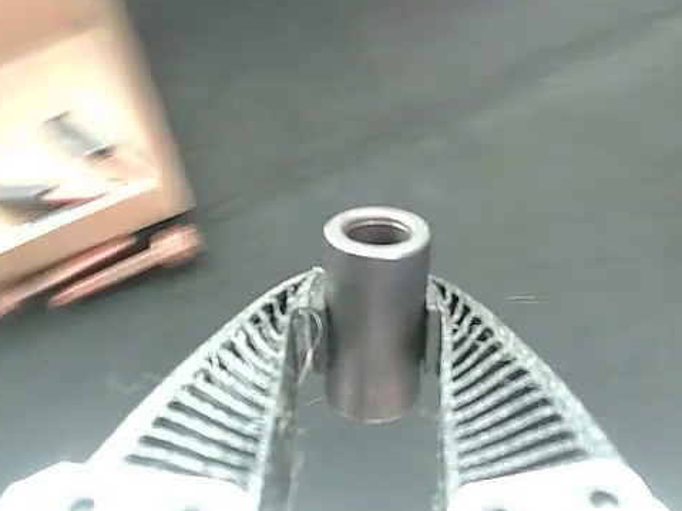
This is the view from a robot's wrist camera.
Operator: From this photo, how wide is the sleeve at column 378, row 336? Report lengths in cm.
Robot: 1.9
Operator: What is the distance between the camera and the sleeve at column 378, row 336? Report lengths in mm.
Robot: 122
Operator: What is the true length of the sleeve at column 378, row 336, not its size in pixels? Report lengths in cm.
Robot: 4.3
